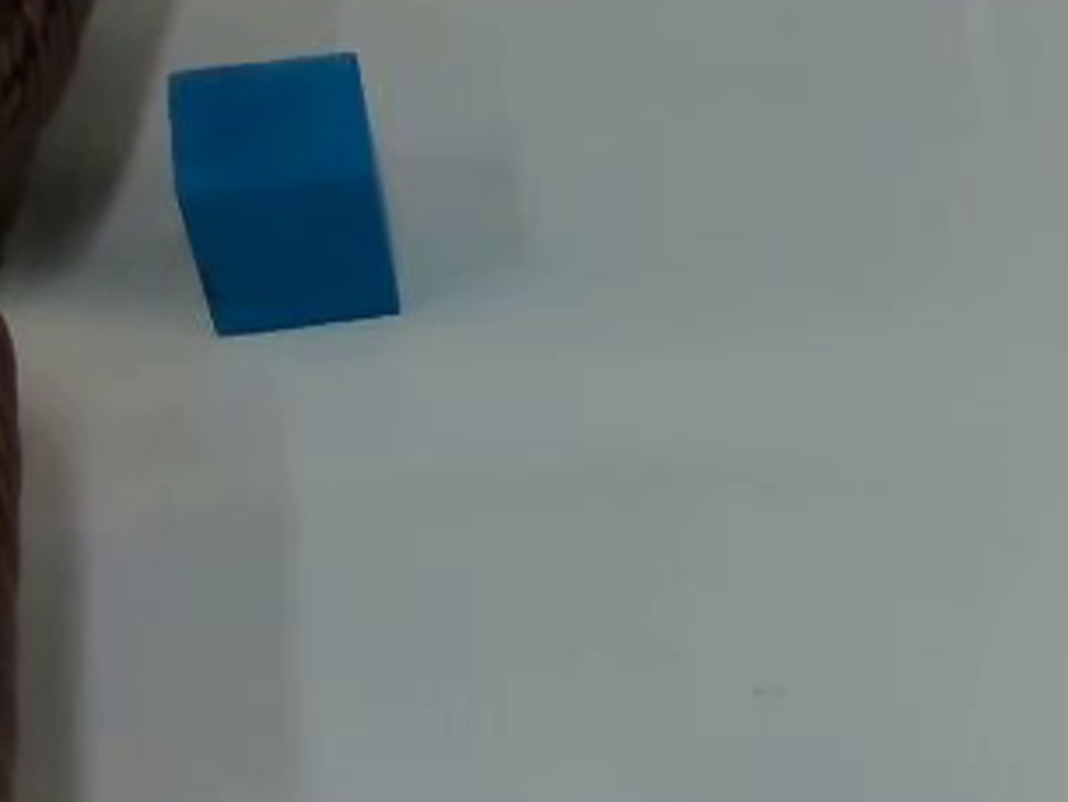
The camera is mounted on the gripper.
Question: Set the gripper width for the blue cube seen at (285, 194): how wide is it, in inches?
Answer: approx. 1.9 inches

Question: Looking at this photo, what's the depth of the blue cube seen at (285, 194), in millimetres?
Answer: approx. 530 millimetres

